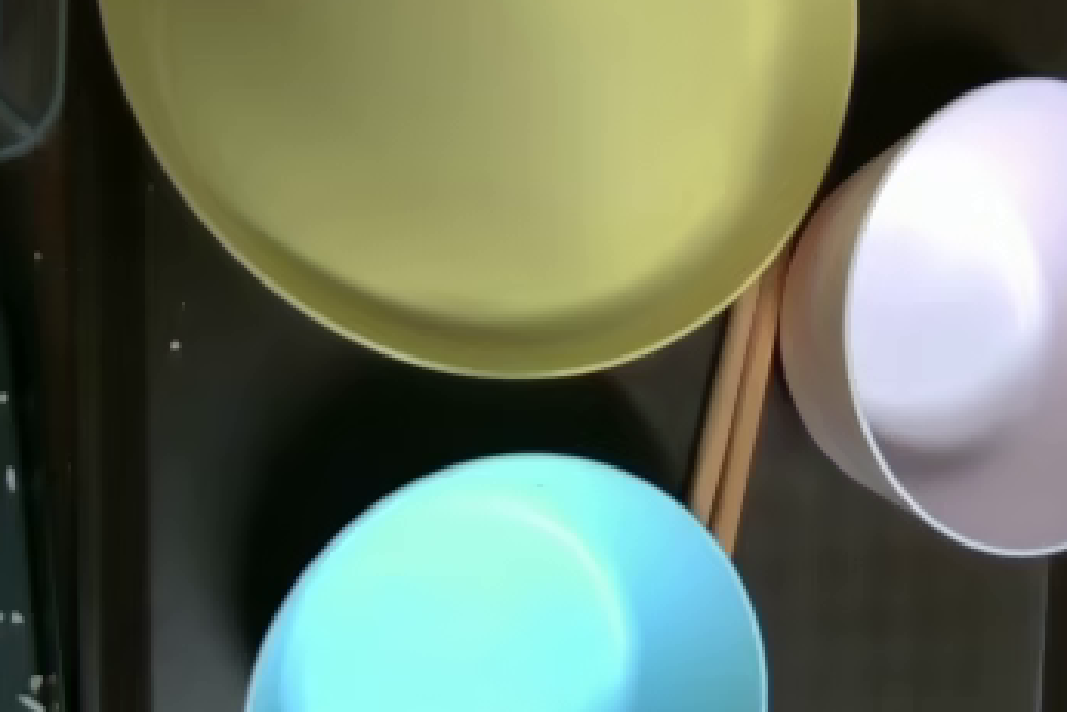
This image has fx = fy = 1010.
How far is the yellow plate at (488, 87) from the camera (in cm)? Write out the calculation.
True size ≈ 17.0 cm
Edge pixels: (146, 130), (837, 130)
Size in the image = 837 - 146 = 691 px
Distance = focal length · true size / size in the image = 1010 · 17.0 / 691 = 24.8 cm
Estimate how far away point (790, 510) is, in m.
0.286
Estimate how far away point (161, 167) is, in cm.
20.7
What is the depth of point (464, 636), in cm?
25.5
